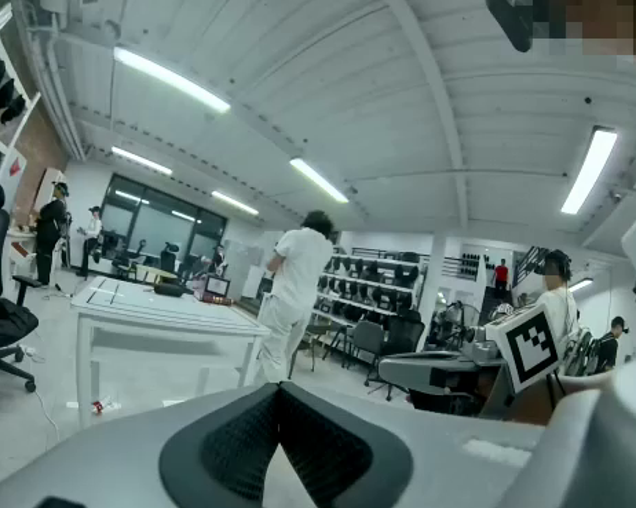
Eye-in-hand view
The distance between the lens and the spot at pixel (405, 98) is 170.9 cm.
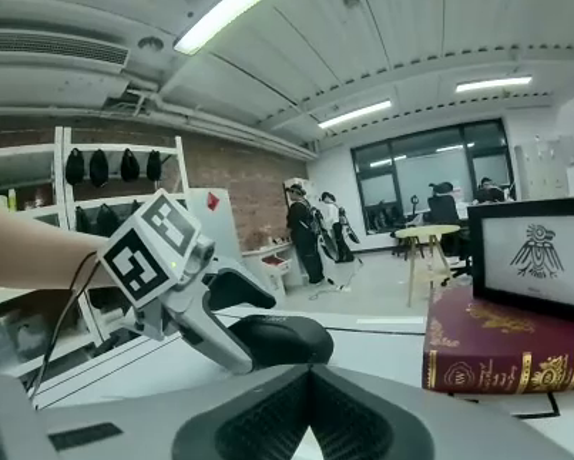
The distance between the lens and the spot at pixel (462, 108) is 341.2 cm.
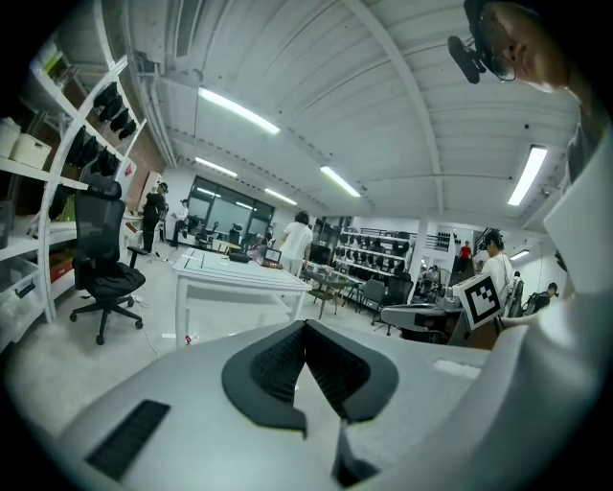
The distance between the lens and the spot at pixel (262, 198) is 523.3 cm.
